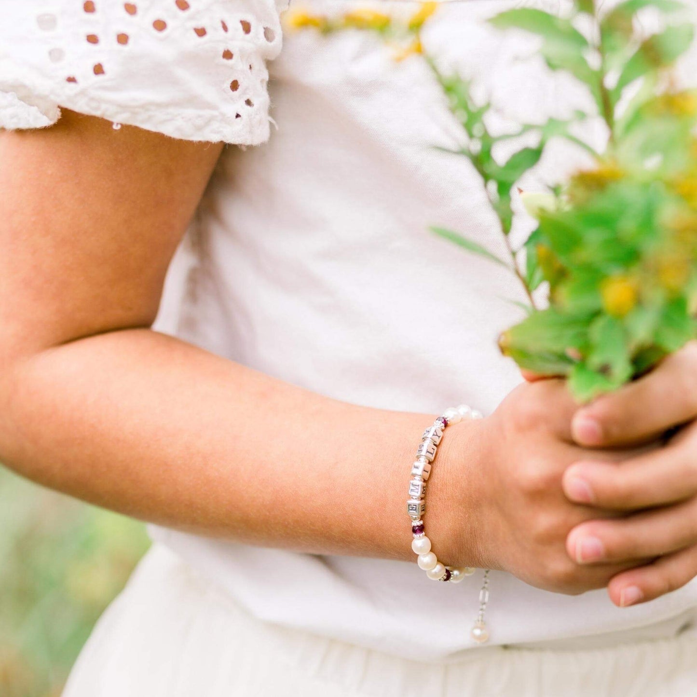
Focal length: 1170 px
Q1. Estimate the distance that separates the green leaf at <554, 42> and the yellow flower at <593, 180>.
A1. ~4.7 cm

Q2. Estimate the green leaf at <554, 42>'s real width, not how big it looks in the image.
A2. ~1.3 cm

